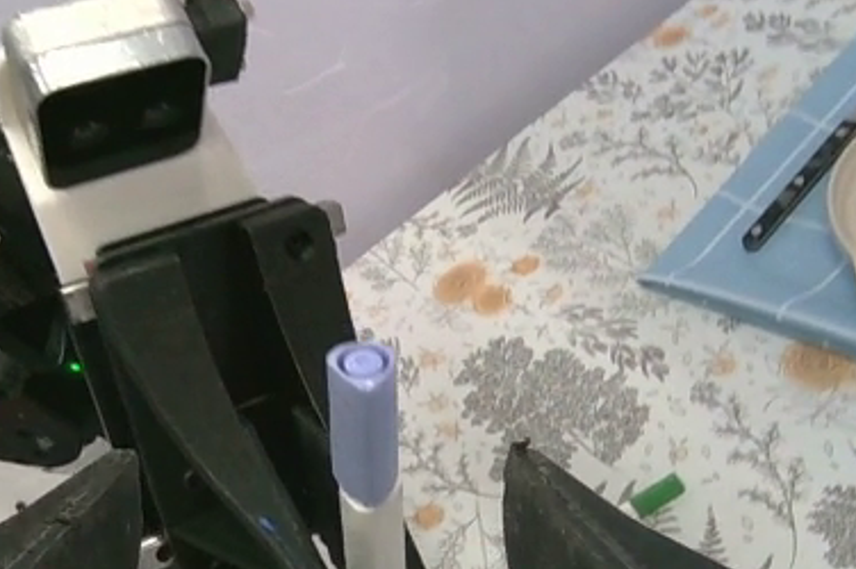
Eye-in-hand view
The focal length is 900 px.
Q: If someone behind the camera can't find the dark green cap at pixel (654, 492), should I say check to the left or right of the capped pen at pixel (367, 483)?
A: Right
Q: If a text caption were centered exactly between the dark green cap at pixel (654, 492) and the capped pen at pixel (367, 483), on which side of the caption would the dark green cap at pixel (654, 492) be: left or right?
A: Right
